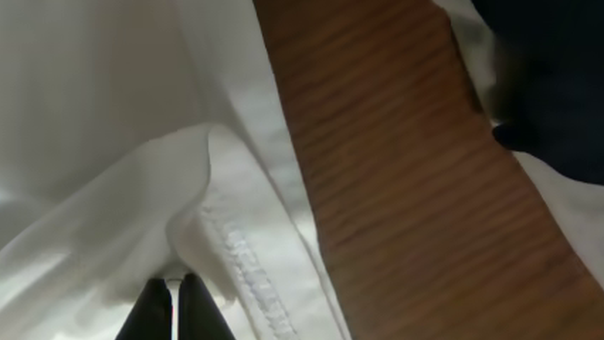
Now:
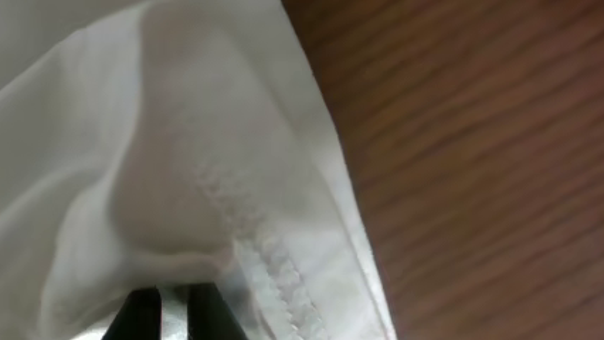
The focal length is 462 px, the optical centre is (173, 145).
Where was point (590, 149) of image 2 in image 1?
[467, 233]
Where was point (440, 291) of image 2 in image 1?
[368, 334]
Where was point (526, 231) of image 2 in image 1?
[428, 291]
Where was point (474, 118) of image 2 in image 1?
[383, 213]
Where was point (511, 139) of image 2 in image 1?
[410, 227]
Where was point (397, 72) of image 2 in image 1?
[327, 184]
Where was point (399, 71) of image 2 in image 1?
[328, 183]
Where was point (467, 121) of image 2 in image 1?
[378, 215]
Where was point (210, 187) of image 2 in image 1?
[199, 262]
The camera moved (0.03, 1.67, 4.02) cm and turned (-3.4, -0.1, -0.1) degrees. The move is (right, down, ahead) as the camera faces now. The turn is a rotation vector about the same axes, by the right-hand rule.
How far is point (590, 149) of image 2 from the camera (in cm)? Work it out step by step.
Same point in image 1: (467, 233)
Lens distortion: too large to triangulate
Depth ≈ 9.2 cm
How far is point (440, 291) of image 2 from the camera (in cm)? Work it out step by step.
Same point in image 1: (368, 334)
Lens distortion: small
With the camera's turn undone = (368, 334) rotated by (3.4, 0.1, 0.1) degrees = (364, 303)
Disparity in x = 364 − 440 = -76 px
Pixels from centre = 364 − 173 = 191 px
Depth = (focal length × move right − pixels from centre × move ahead) / disparity = (462 × 0.03 − 191 × 4.02) / (-76) = (13.86 − 767.82) / (-76) = -753.96 / (-76) = 9.9 cm
